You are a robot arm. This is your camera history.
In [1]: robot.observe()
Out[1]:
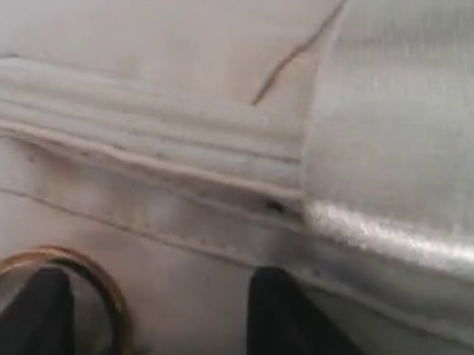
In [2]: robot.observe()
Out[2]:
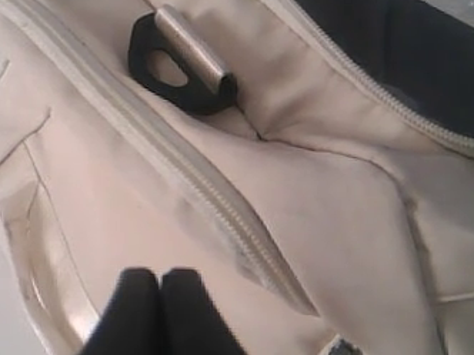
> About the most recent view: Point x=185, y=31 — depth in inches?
9.8 inches
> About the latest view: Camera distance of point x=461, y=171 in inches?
8.9 inches
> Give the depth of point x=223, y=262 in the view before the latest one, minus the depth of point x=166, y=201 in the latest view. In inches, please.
-3.8 inches
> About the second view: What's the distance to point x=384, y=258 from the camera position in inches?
8.0 inches
